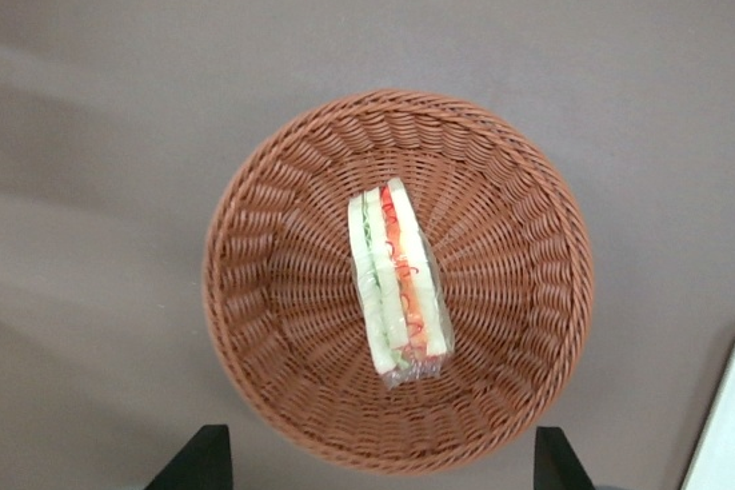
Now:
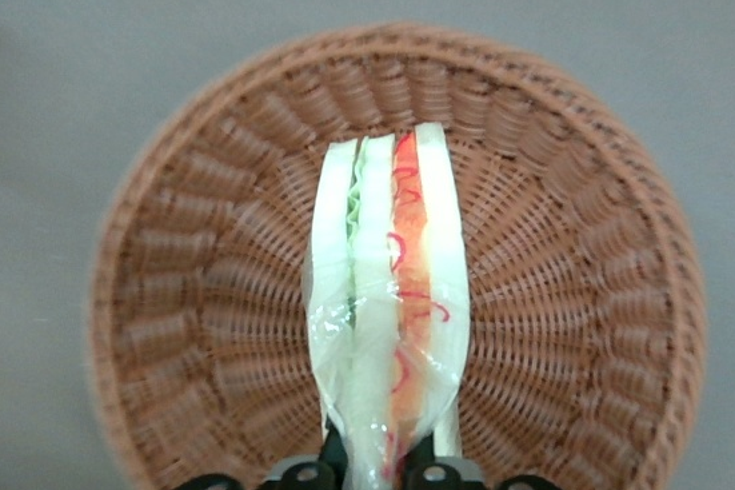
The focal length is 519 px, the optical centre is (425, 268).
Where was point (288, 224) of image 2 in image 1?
[320, 222]
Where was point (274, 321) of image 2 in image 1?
[318, 287]
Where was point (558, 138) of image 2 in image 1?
[487, 148]
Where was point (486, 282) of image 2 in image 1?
[454, 245]
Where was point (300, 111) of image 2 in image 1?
[321, 149]
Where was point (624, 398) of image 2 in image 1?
[551, 310]
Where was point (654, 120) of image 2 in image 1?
[557, 123]
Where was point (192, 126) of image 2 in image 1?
[256, 169]
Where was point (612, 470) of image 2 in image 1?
[547, 355]
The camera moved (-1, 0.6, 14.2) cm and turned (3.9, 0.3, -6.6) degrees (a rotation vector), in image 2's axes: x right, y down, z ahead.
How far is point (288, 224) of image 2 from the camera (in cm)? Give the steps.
Same point in image 1: (320, 222)
Lens distortion: small
Corrected for the turn = (320, 222) rotated by (-3.9, -0.3, 6.6) degrees = (322, 245)
Disparity in x = 322 − 288 = 34 px
Pixels from centre = 322 − 425 = -103 px
Depth = (focal length × move right − pixels from centre × move ahead) / disparity = (519 × (-1) − (-103) × 14.2) / 34 = (-519 − (-1462.6)) / 34 = 943.6 / 34 = 27.8 cm
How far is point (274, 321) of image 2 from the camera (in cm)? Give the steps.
Same point in image 1: (318, 287)
Lens distortion: small
Corrected for the turn = (318, 287) rotated by (-3.9, -0.3, 6.6) degrees = (311, 310)
Disparity in x = 311 − 274 = 37 px
Pixels from centre = 311 − 425 = -114 px
Depth = (focal length × move right − pixels from centre × move ahead) / disparity = (519 × (-1) − (-114) × 14.2) / 37 = (-519 − (-1618.8)) / 37 = 1099.8 / 37 = 29.7 cm
